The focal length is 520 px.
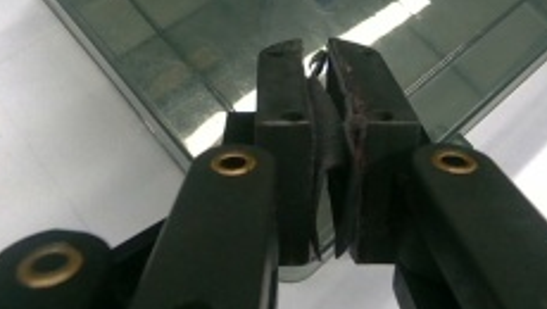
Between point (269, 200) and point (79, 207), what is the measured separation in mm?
97

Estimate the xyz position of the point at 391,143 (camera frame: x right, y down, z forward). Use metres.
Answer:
(0.019, -0.002, 0.083)

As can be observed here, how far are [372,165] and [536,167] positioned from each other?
4.38 inches

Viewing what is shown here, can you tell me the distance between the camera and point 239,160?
8.0 centimetres

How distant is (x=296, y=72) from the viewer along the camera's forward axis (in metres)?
0.100

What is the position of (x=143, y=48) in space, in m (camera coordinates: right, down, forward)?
(-0.031, -0.025, 0.121)

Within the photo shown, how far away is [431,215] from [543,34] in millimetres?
88

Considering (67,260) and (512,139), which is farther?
(512,139)

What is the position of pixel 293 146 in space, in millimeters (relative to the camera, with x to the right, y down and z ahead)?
(3, -1, 84)

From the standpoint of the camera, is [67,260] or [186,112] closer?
[67,260]

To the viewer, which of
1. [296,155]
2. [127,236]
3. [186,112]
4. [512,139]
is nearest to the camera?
[296,155]

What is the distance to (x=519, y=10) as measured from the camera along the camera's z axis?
0.443 ft

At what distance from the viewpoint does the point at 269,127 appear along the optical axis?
0.273ft

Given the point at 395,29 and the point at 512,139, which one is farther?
the point at 512,139

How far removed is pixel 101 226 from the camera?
0.149 m

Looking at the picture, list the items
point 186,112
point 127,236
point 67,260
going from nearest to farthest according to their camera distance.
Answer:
point 67,260 → point 186,112 → point 127,236

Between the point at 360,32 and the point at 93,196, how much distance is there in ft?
0.292

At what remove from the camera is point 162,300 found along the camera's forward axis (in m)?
0.056

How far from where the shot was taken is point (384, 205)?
8.5cm

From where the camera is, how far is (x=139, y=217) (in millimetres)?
151

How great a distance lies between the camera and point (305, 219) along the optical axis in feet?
0.283

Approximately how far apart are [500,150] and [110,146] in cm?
12.5

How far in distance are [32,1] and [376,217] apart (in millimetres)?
144
